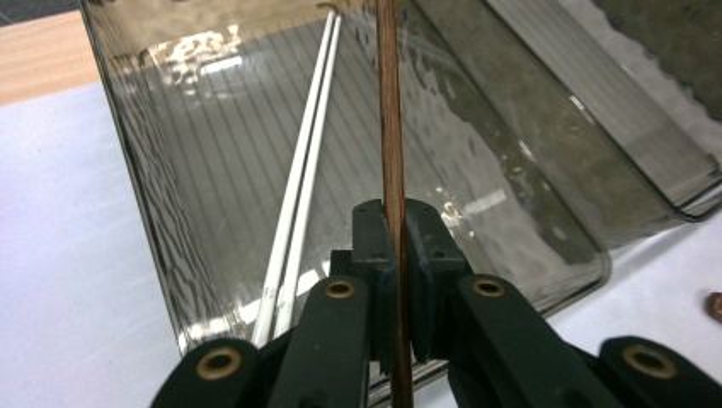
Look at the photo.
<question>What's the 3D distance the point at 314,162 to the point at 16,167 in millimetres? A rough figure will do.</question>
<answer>171</answer>
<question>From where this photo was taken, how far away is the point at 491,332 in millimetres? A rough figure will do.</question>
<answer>59</answer>
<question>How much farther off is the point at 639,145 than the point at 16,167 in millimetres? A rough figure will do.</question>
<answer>51</answer>
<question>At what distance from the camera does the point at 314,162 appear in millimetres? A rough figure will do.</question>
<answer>225</answer>
